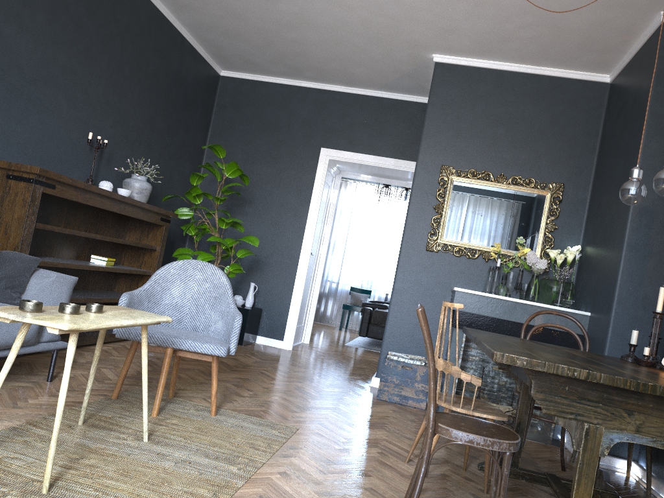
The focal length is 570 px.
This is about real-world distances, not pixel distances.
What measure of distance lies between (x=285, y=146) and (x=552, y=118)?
289cm

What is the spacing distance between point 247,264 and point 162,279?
3271 mm

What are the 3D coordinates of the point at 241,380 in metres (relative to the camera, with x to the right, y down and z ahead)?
(-0.66, 0.89, 4.21)

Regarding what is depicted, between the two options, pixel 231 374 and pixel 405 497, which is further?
pixel 231 374

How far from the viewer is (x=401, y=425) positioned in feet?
12.4

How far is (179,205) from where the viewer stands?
20.7ft

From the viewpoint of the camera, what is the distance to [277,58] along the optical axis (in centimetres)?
597

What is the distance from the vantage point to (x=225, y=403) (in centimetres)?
344

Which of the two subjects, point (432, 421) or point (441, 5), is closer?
point (432, 421)

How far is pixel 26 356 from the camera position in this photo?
3.64 m

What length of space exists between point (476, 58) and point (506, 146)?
823 millimetres

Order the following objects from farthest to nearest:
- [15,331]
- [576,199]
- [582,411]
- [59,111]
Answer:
[576,199], [59,111], [15,331], [582,411]

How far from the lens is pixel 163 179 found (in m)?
5.85

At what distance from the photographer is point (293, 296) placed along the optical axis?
6359mm

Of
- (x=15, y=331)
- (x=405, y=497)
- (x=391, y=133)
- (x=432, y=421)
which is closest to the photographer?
(x=432, y=421)

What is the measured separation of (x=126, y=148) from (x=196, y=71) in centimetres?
150

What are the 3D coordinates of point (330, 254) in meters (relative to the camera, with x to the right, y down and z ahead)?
(-0.03, -0.07, 11.00)

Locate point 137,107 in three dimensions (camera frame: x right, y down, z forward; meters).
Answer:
(-1.74, -1.34, 5.14)

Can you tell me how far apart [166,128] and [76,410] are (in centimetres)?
363

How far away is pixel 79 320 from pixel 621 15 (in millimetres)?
3943

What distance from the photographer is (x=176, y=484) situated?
210cm

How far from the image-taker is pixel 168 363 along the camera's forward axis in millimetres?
2933

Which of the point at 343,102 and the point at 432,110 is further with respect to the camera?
the point at 343,102
